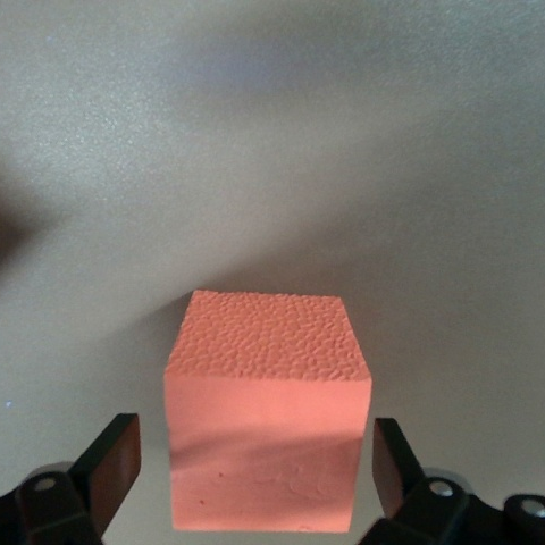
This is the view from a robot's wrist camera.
Input: alignment move for the pink block at <269, 379>? Give it in mm.
Output: right: 6 mm, up: 36 mm
